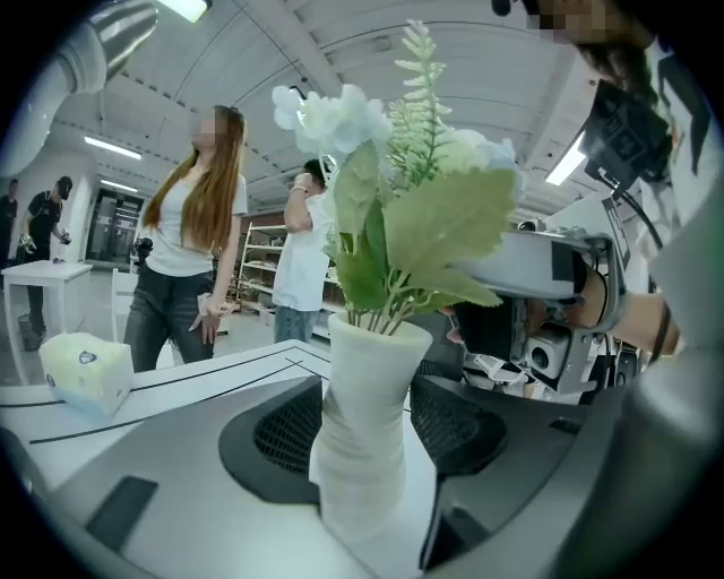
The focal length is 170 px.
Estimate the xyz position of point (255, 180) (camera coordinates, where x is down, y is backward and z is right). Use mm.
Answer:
(-2367, -2904, -2348)

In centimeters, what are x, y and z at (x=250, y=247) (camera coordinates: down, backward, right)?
(-97.6, -332.7, -254.4)

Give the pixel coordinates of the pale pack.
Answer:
(85, 378)

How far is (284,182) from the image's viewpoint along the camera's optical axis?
2823 millimetres

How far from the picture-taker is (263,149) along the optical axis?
201.7 cm

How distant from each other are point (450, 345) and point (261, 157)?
12.010ft

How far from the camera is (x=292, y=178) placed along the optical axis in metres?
2.747

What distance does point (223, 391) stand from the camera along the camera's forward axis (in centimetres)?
21.6

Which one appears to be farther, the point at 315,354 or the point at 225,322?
the point at 225,322

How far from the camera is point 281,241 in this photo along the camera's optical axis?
3.294m

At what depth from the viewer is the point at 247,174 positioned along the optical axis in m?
2.681

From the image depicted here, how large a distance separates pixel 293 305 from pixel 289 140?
8.333 feet

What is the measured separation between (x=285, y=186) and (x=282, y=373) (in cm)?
364.0

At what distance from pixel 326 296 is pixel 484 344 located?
3144mm

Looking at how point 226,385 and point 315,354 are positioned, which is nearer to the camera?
point 226,385

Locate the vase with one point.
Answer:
(362, 434)

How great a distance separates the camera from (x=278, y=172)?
8.604ft

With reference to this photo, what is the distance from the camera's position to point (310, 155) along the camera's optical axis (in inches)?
85.18

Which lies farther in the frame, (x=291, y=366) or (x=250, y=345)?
(x=250, y=345)
